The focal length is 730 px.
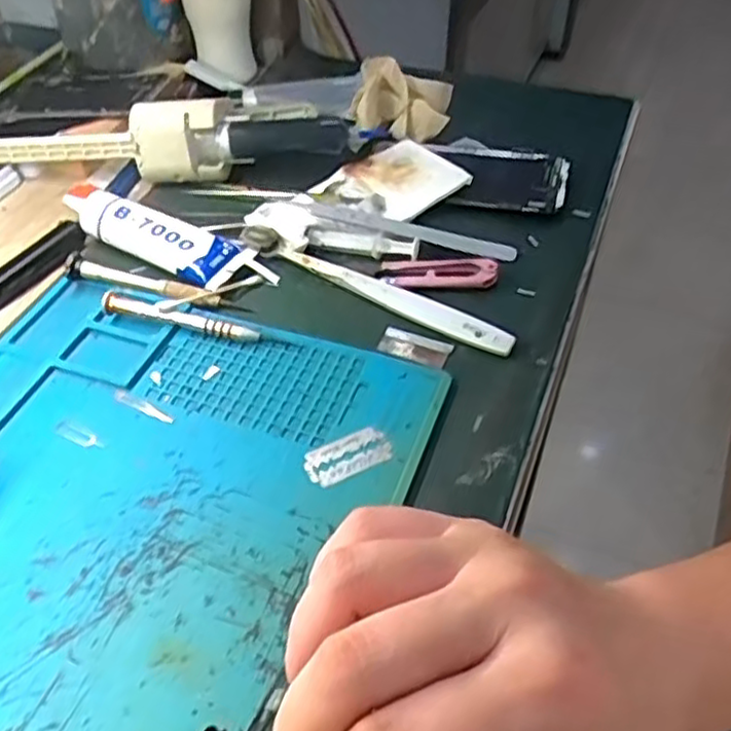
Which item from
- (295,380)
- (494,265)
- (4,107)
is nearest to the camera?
(295,380)

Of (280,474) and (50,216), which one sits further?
(50,216)

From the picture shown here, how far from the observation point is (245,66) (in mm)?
628

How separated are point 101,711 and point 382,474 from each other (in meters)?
0.152

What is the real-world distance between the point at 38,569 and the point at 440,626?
209 millimetres

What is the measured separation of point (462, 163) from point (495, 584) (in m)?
0.371

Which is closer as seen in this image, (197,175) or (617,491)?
(197,175)

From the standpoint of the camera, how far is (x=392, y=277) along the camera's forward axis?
0.434 meters

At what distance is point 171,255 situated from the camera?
44.4 cm

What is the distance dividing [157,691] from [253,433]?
0.423 feet

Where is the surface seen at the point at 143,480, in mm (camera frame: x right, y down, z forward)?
(-106, 55, 345)

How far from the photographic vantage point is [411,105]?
0.536m

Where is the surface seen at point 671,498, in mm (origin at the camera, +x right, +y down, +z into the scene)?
(604, 262, 1457)

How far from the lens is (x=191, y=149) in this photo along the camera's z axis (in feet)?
1.627

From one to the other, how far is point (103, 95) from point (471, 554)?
0.545 metres

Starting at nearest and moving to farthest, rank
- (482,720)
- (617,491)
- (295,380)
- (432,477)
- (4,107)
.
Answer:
(482,720) → (432,477) → (295,380) → (4,107) → (617,491)

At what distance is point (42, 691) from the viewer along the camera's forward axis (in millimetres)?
278

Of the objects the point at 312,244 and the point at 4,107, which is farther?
the point at 4,107

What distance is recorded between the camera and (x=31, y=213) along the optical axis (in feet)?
1.666

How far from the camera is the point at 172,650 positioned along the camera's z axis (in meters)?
0.288

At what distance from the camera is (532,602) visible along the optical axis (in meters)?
0.188

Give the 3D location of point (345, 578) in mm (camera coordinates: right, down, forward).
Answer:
(-5, 58, 197)

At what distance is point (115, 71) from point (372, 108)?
236 millimetres
